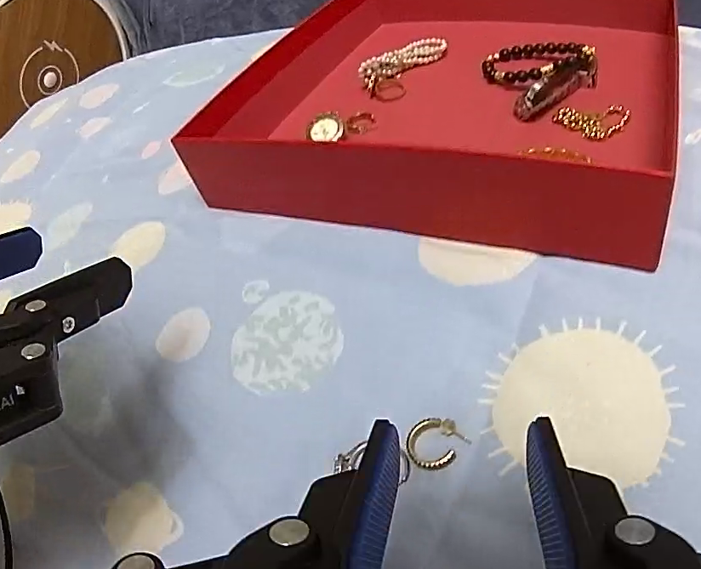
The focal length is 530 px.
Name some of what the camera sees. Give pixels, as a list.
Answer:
- hoop earring (431,444)

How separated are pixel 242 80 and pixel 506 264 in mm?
197

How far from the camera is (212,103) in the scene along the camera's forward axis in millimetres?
281

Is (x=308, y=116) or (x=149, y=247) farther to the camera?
(x=308, y=116)

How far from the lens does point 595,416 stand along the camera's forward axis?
153 mm

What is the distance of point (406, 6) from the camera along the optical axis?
1.266ft

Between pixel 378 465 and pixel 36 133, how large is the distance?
556mm

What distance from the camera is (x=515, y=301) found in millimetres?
193

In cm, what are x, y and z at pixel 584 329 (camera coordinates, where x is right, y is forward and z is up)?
(8.4, 17.5, -1.6)

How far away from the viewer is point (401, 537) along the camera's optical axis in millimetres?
148

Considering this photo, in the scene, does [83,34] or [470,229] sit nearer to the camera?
[470,229]

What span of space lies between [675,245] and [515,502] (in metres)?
0.13

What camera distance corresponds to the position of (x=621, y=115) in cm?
24.8

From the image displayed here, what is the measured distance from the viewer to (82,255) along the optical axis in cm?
31.3

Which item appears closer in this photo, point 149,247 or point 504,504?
point 504,504

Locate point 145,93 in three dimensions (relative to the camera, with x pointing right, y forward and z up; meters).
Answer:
(-0.212, 0.472, 0.186)

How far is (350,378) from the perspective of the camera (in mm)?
193

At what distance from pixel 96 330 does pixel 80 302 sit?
0.12m
